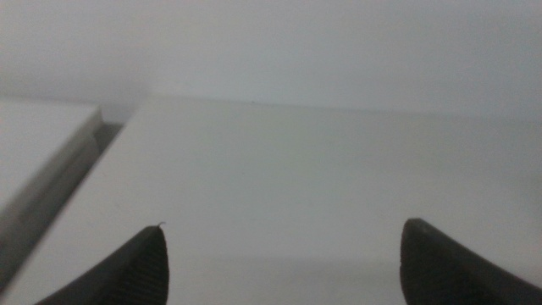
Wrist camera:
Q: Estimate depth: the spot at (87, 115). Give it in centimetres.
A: Roughly 54.3 centimetres.
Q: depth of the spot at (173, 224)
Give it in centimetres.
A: Roughly 37.5 centimetres.
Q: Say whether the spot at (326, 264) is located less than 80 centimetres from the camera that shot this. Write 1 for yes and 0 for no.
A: 1
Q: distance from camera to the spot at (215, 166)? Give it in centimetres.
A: Roughly 46.5 centimetres.
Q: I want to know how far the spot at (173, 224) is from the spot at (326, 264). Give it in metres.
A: Roughly 0.152 metres.
